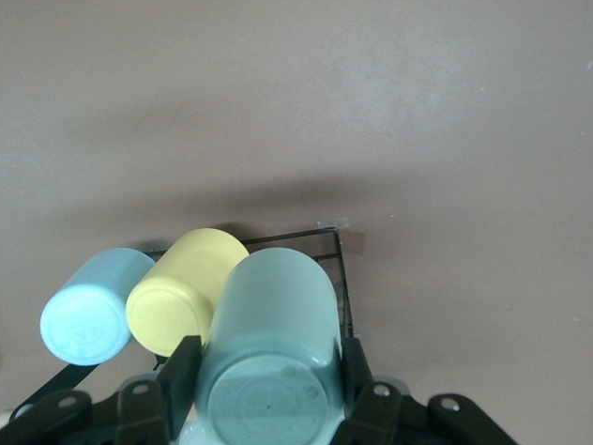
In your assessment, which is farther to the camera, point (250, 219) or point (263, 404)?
point (250, 219)

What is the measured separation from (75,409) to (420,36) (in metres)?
0.351

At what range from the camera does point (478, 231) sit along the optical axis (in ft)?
1.148

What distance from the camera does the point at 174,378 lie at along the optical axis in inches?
4.83

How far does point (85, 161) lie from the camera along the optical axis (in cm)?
37.5

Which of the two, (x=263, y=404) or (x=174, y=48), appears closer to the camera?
(x=263, y=404)

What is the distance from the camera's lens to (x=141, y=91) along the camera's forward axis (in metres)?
0.353

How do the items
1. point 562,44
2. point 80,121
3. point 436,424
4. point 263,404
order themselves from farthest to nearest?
point 80,121 → point 562,44 → point 263,404 → point 436,424

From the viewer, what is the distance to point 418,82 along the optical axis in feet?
1.069

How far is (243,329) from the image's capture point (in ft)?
0.450

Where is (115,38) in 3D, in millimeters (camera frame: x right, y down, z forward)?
(-173, -175, 344)

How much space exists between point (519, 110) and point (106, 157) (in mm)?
400

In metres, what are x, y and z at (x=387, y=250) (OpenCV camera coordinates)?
(0.091, 0.028, 0.364)

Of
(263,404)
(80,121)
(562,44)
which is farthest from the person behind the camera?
(80,121)

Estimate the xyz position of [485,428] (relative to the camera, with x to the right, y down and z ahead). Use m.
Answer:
(0.050, 0.055, 0.095)

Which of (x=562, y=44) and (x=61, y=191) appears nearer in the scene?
(x=562, y=44)

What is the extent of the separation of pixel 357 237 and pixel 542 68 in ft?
0.724

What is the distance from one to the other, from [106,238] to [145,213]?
0.184 ft

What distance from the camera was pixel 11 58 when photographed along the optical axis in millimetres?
359

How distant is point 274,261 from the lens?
194 mm

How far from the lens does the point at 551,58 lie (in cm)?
31.0

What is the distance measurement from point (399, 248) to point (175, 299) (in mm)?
225

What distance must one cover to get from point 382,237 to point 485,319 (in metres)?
0.138
